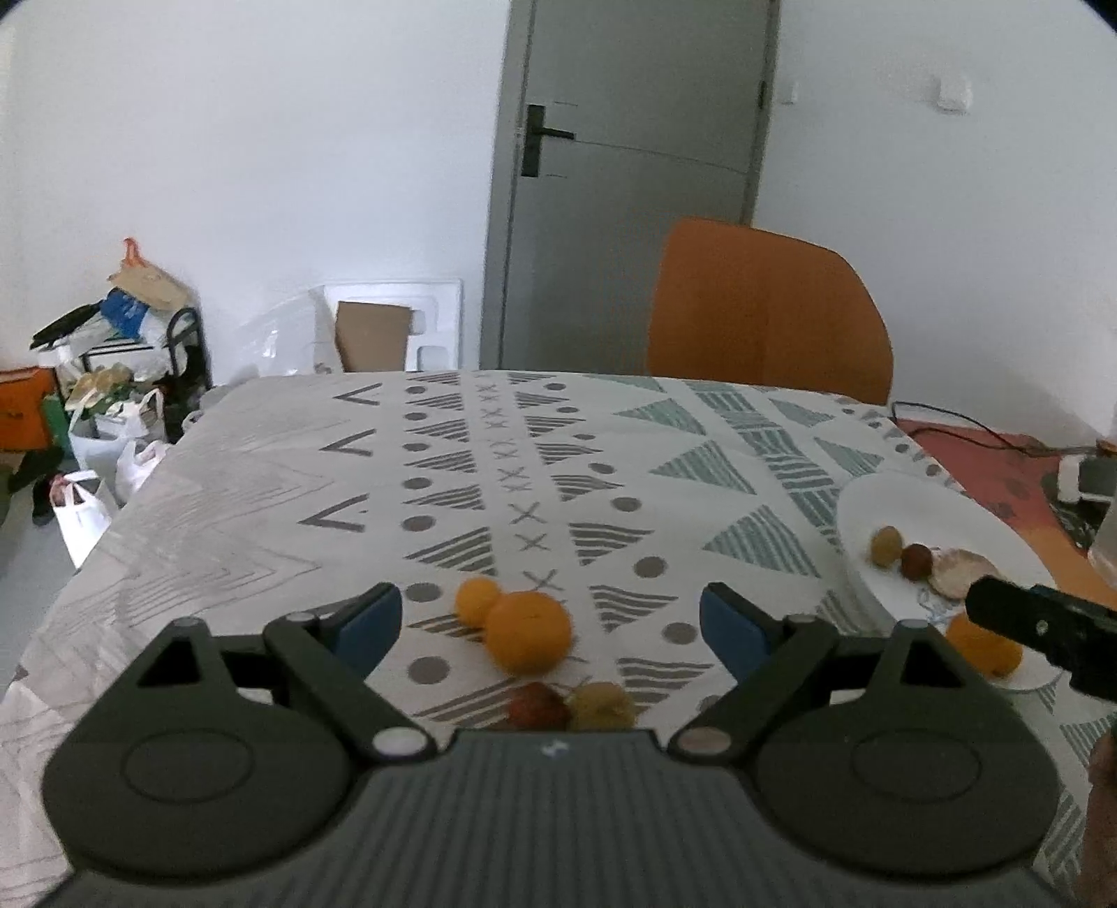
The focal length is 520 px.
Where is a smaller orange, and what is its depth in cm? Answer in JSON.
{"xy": [479, 594], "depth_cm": 23.7}
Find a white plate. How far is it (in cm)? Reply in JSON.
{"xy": [933, 515], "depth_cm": 31.9}
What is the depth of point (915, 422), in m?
0.544
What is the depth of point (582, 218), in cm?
149.9
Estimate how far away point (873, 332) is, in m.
0.745
